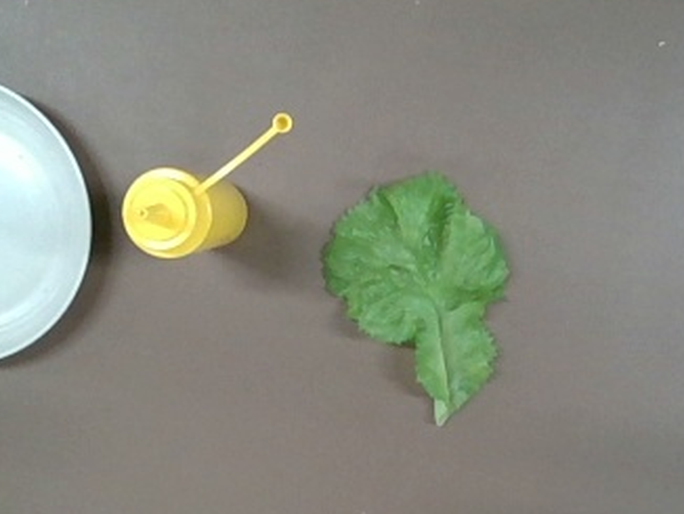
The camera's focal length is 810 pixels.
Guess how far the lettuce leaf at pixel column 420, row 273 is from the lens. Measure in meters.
0.55

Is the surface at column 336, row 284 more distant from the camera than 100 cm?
no

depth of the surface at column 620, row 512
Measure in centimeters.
57

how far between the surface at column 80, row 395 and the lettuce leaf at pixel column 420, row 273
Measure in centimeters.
26

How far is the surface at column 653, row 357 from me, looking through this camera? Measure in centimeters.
56

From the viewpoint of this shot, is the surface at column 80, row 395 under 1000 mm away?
yes

